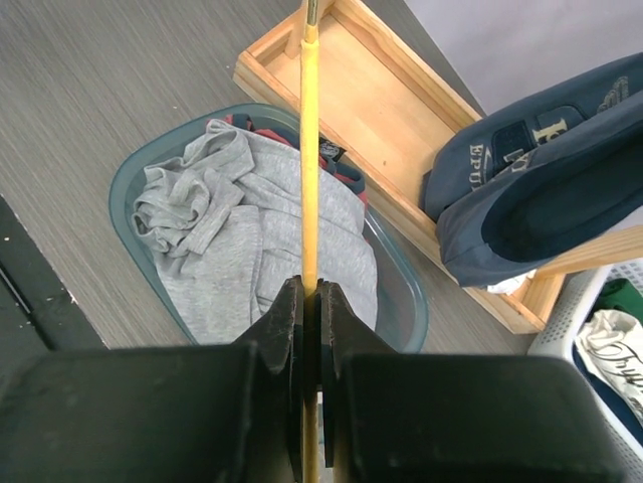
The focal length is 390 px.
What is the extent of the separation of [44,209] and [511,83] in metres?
0.705

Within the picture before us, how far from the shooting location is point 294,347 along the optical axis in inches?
3.50

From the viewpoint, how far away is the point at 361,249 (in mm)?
424

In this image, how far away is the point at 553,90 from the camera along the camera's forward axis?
48.7 centimetres

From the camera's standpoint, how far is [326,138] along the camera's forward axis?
1.711ft

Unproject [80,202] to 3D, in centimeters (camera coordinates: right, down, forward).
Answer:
(-27.4, -4.3, 44.2)

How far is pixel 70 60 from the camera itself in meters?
0.477

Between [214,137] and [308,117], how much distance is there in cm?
31.0

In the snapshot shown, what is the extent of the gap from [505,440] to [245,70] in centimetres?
55.4

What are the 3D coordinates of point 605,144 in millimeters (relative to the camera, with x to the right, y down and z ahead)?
(209, -72, 289)

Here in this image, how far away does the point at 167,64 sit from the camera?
52.1cm

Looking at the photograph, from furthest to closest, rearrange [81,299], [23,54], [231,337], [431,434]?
[23,54] → [81,299] → [231,337] → [431,434]

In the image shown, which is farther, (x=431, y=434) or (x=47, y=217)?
(x=47, y=217)

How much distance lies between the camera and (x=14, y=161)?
42.9cm

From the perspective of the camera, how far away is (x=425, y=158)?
631 millimetres

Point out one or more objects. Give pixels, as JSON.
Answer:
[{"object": "bare yellow hanger", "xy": [309, 151]}]

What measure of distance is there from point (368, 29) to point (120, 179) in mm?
453

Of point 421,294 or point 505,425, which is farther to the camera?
point 421,294
